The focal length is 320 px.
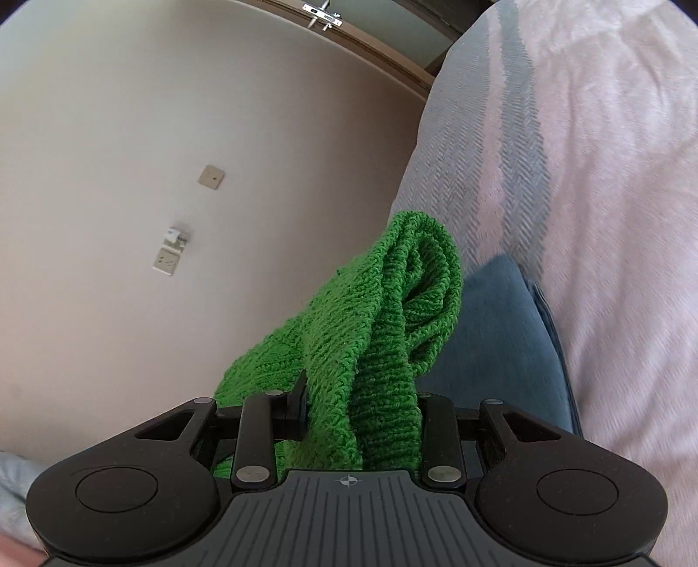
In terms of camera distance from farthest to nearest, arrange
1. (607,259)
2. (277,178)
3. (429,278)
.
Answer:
1. (277,178)
2. (607,259)
3. (429,278)

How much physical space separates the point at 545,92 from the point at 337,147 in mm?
1358

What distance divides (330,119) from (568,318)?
1.643 meters

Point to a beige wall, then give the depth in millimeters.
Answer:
(153,175), 1107 millimeters

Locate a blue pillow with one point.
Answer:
(493, 340)

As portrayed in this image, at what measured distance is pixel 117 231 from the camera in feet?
3.387

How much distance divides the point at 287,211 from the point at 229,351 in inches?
25.56

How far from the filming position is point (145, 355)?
1.067m

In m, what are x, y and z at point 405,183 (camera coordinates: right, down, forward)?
(0.094, -0.200, 0.520)

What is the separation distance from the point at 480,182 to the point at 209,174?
1.216 m

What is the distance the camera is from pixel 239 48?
1286 millimetres

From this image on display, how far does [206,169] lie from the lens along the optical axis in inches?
48.03

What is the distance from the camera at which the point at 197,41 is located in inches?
45.93

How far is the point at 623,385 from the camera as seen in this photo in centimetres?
16.5

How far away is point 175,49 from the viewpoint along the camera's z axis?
1.110 meters

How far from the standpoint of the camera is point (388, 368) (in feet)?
0.331

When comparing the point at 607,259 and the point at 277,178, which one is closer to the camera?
the point at 607,259

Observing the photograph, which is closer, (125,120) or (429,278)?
(429,278)

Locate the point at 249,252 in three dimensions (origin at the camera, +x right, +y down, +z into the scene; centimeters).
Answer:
(-41.8, -20.3, 129.6)
